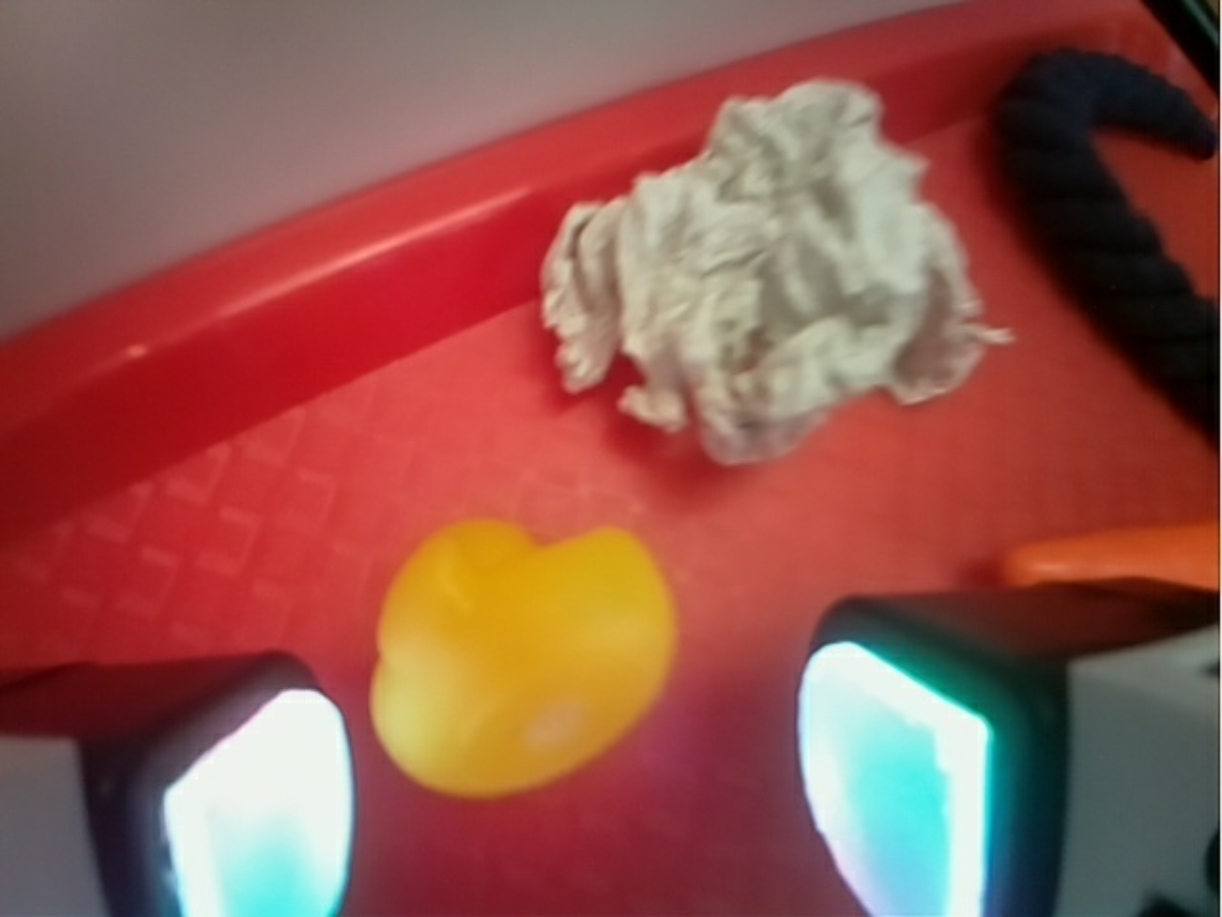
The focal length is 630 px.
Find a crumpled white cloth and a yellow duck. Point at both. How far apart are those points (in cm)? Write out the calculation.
Crumpled white cloth: at (764, 268), depth ≈ 7.2 cm
Yellow duck: at (520, 660), depth ≈ 6.0 cm
Gap across the image ≈ 4.9 cm
Depth gap = 7.2 - 6.0 = 1.2 cm
Distance = √(gap across the image² + depth gap²) = √(4.9² + 1.2²) = 5.0 cm
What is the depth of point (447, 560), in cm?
6.2
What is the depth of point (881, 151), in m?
0.07
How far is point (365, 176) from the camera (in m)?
0.09
